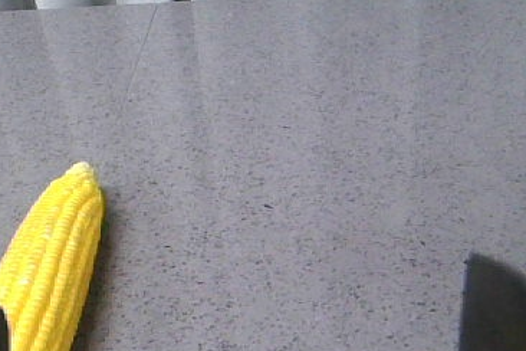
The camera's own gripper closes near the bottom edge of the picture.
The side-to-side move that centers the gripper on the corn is 10 centimetres left.
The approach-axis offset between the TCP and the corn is 21 centimetres.
